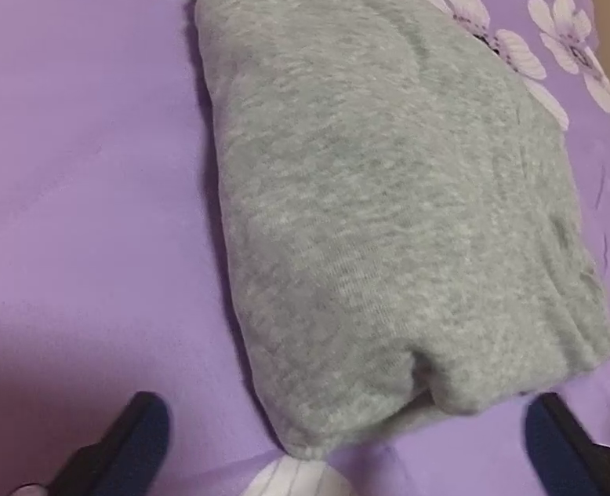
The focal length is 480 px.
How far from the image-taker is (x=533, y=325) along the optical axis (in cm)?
19.1

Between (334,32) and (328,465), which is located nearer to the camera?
(328,465)

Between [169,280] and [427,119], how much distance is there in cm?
11.2

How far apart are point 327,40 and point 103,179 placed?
0.104m

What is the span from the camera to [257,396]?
0.157 meters

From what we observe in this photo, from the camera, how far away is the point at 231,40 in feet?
0.612

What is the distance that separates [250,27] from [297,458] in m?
0.166

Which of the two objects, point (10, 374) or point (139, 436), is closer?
point (139, 436)

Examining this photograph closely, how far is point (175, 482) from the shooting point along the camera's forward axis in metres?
0.130

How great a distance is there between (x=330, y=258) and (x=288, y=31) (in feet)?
0.350

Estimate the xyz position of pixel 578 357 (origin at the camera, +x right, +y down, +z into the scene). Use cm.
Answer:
(13.4, 5.4, 20.7)

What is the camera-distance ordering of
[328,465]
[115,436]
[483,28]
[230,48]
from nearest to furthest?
1. [115,436]
2. [328,465]
3. [230,48]
4. [483,28]

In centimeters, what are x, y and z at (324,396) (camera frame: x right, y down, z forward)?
(0.5, 4.2, 13.2)

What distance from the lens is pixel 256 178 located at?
0.527 feet

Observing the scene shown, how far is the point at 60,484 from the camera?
7.4cm

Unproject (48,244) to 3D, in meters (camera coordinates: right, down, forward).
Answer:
(-0.083, -0.002, 0.141)

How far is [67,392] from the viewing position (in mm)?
126

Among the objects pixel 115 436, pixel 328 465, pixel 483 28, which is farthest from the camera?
pixel 483 28

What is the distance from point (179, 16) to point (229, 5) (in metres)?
0.049

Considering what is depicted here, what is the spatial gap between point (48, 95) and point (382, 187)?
136 millimetres

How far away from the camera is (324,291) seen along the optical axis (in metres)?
0.134

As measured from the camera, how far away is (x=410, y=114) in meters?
0.173

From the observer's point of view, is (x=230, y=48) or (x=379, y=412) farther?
(x=230, y=48)
